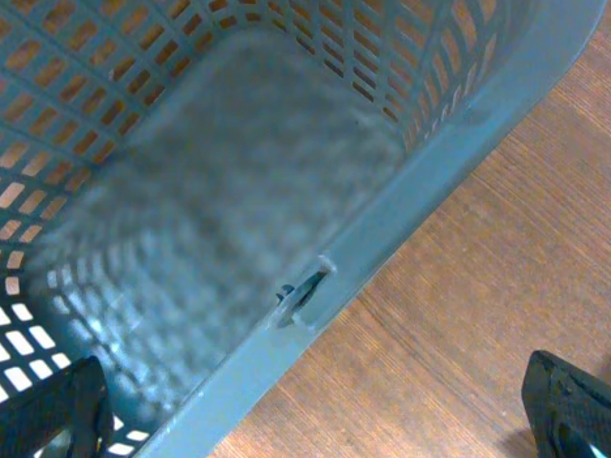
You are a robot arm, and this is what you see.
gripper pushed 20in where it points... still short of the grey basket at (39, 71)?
No.
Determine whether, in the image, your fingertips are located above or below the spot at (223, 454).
Above.
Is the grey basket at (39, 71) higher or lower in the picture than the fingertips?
Higher.
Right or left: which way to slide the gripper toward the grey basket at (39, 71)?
left
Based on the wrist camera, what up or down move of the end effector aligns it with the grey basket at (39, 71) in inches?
1.7 up
